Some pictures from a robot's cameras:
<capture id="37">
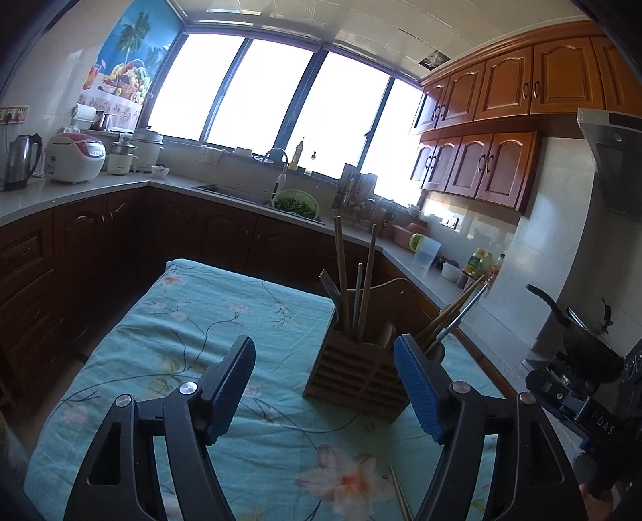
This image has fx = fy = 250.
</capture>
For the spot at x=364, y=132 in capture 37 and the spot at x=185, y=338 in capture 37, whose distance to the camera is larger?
the spot at x=364, y=132 in capture 37
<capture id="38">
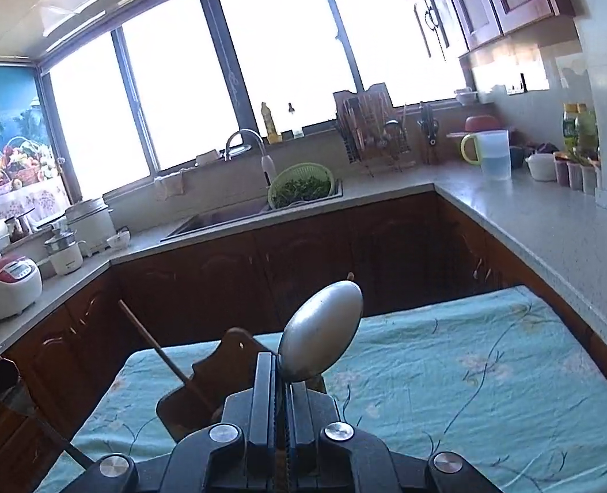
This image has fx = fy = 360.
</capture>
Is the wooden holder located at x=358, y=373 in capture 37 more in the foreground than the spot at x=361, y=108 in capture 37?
yes
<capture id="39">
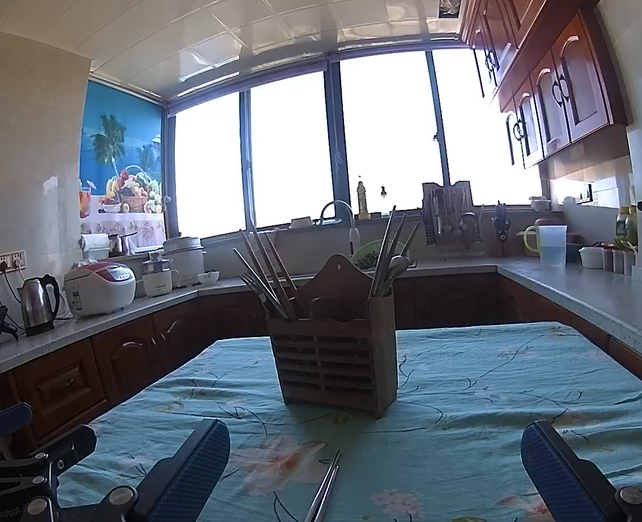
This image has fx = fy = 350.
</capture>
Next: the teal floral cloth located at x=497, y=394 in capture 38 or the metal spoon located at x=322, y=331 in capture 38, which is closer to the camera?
the metal spoon
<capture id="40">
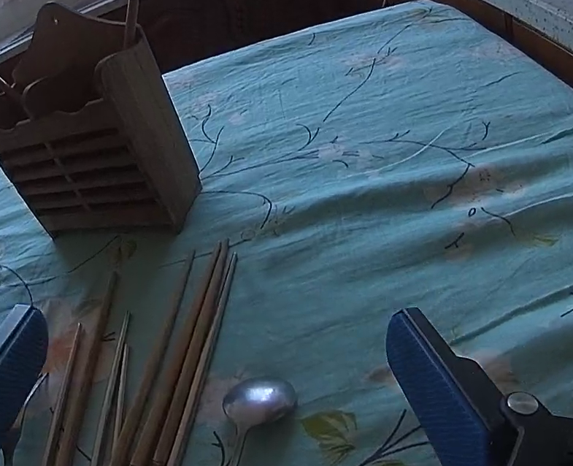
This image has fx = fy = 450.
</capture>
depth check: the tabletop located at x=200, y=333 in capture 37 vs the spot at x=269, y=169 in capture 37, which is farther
the spot at x=269, y=169 in capture 37
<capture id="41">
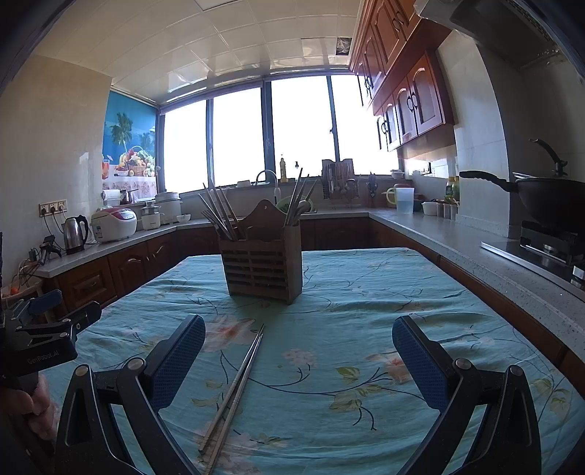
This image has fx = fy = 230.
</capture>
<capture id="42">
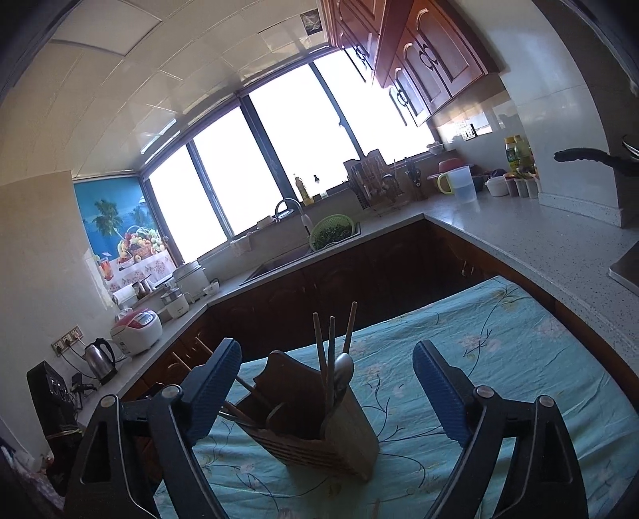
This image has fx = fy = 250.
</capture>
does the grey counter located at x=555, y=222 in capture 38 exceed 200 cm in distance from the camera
no
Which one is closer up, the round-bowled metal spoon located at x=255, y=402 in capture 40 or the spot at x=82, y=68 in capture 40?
the round-bowled metal spoon located at x=255, y=402 in capture 40
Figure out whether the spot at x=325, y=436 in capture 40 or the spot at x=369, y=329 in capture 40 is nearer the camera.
the spot at x=325, y=436 in capture 40
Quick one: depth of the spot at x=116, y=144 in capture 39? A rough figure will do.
195 cm
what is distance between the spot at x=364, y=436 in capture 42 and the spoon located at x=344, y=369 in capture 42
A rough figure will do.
11 cm
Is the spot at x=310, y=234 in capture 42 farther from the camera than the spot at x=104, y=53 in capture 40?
yes
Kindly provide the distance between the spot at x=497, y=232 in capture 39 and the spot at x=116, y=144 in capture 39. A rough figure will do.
236 cm
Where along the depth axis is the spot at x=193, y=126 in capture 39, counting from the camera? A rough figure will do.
244 cm
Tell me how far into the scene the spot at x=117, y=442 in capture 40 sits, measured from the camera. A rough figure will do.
20 cm
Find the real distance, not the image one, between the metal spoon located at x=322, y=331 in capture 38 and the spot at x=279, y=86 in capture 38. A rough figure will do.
193 cm
